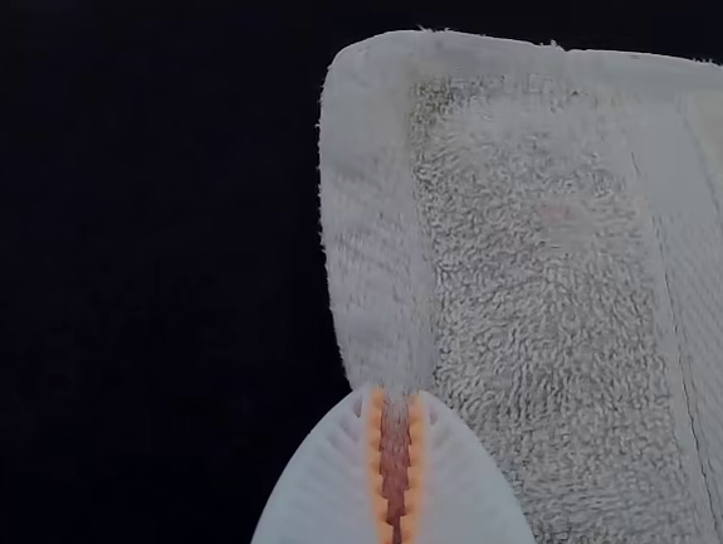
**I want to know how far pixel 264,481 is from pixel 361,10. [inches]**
4.7

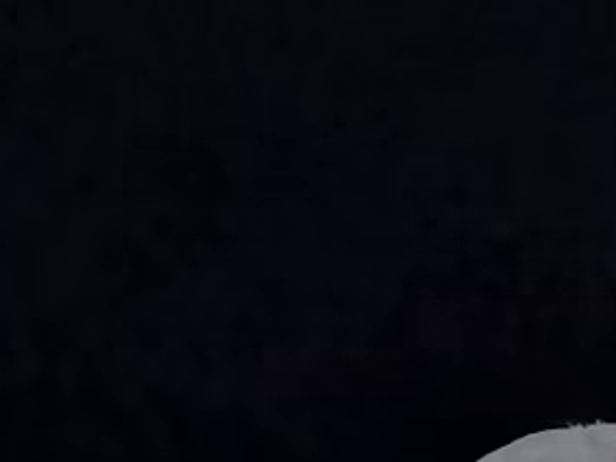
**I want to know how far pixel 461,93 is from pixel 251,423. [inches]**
3.6

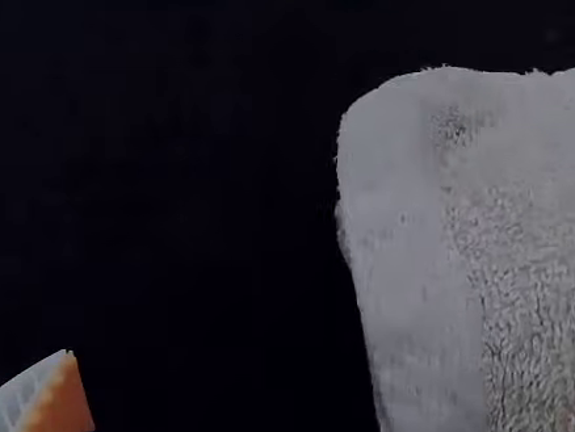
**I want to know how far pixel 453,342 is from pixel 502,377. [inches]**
0.4

